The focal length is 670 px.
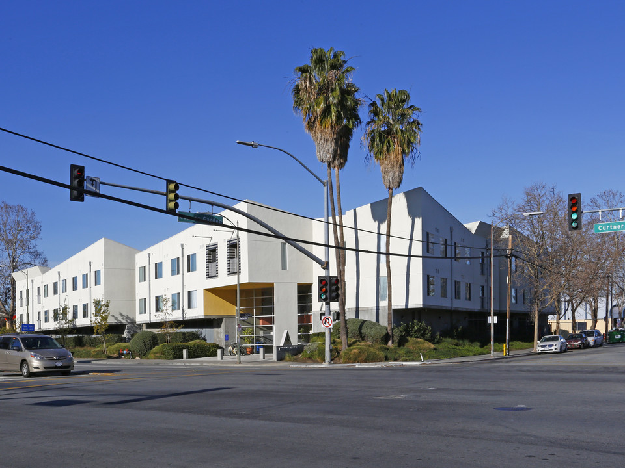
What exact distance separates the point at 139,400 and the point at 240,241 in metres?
34.6

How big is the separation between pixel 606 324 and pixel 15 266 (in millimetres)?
67698

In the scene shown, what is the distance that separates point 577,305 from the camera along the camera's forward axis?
66.0 meters

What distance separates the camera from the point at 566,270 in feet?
172

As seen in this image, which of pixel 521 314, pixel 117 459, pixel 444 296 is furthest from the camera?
pixel 521 314

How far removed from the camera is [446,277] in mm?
51081

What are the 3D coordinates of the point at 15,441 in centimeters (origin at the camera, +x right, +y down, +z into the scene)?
(-451, 316, 1009)

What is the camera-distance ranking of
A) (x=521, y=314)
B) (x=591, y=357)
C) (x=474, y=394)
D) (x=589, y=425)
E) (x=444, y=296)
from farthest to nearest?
(x=521, y=314) > (x=444, y=296) > (x=591, y=357) > (x=474, y=394) > (x=589, y=425)

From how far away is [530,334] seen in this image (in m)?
72.9

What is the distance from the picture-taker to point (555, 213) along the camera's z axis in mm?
53147

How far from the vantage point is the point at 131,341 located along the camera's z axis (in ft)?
176

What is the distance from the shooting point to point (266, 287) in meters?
53.4

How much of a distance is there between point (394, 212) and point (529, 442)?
128 ft

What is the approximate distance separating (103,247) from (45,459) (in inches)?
2439

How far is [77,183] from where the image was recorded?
1771cm

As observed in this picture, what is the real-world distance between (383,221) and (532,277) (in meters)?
14.5

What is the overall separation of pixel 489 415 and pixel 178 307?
162 ft

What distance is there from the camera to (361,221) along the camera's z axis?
162ft

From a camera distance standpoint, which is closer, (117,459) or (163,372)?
(117,459)

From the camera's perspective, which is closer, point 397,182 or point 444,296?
point 397,182

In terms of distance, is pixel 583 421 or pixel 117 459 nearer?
pixel 117 459

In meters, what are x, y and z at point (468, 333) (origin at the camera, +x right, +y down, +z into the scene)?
(13.15, 8.38, 56.88)

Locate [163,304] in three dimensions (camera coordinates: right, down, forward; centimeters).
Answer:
(-1374, 650, 6127)
